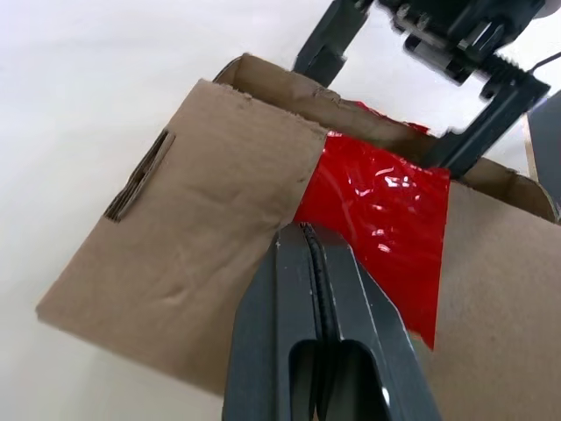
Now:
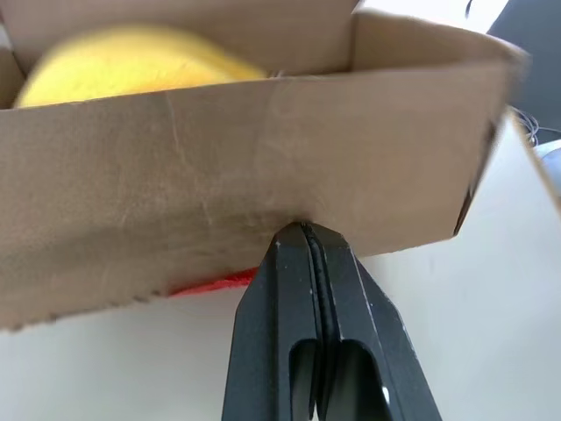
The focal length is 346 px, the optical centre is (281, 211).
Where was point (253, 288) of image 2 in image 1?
on the gripper
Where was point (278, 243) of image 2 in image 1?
on the gripper
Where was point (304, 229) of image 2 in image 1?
on the gripper
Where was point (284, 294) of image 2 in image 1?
on the gripper
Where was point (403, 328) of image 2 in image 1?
on the gripper
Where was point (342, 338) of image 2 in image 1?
on the gripper
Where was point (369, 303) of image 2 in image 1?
on the gripper
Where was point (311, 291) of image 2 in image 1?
on the gripper
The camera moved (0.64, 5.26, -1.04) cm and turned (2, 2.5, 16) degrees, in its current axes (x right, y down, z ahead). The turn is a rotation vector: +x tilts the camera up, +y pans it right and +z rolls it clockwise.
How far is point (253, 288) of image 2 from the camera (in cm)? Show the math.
In image 1: it moves with the camera, so can't triangulate
Depth: about 6.8 cm
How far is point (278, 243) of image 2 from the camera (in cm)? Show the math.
In image 1: it moves with the camera, so can't triangulate
Depth: about 7.5 cm
